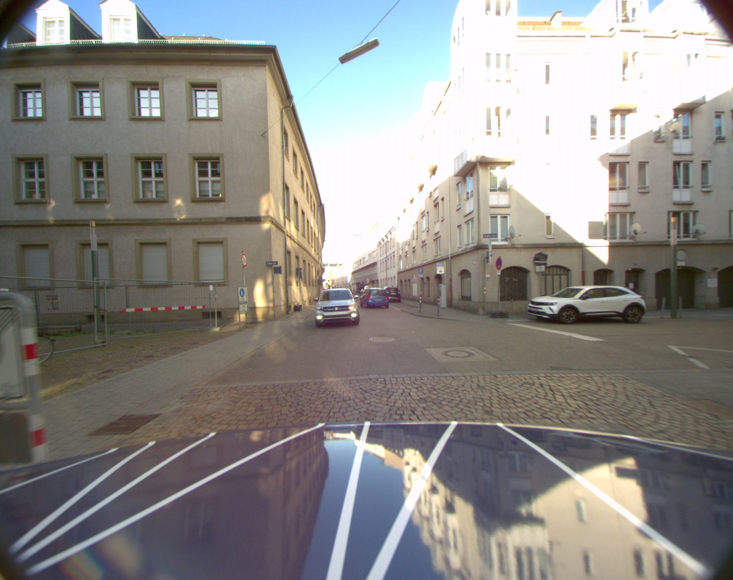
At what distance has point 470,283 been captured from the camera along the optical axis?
48.7 feet

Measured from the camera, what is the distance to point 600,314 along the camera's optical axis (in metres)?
10.3

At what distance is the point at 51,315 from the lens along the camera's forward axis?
41.7ft

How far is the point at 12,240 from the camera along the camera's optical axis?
41.2 ft

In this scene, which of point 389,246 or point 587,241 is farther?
point 389,246

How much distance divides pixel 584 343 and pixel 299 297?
1687 centimetres

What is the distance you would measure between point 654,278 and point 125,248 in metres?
27.3

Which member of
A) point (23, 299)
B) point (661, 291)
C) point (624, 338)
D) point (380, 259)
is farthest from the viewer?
point (380, 259)

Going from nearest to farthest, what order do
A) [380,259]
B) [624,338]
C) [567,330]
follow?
[624,338], [567,330], [380,259]

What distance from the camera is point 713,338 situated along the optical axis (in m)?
7.90

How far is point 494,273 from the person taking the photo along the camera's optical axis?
44.1 feet

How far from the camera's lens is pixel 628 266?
44.9 ft

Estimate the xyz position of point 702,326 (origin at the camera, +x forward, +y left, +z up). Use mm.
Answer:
(10255, -13311, -1358)

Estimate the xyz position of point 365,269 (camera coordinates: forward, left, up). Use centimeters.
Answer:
(6343, 63, 573)

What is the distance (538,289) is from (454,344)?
9325 millimetres

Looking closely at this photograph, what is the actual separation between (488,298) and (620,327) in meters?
5.11

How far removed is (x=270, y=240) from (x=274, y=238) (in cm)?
66

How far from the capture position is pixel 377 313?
53.8ft

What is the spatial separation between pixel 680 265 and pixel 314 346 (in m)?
19.5

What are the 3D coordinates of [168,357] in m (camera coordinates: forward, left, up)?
(6.69, 5.18, -1.68)

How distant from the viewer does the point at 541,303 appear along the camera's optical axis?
36.6 ft
